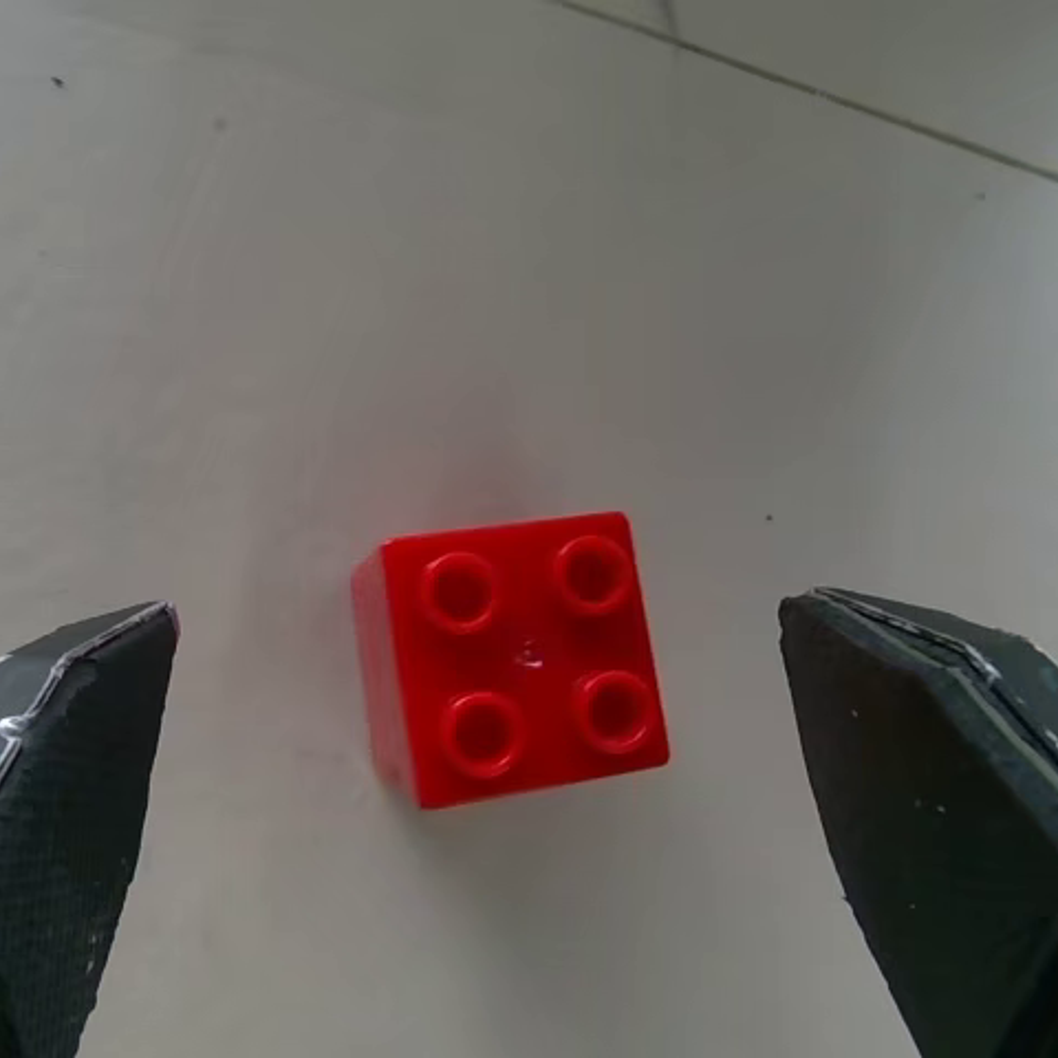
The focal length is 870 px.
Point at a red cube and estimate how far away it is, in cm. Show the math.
Position in the image: (501, 633)
Endpoints: (365, 682), (647, 633)
Span in pixels = sqrt((647 - 365)**2 + (682 - 633)**2) = 286 px
True span ~ 3.7 cm
Depth = focal length * true span / span in pixels = 870 * 3.7 / 286 = 11.3 cm
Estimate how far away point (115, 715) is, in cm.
8.1
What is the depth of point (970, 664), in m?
0.071
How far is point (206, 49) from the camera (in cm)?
13.8
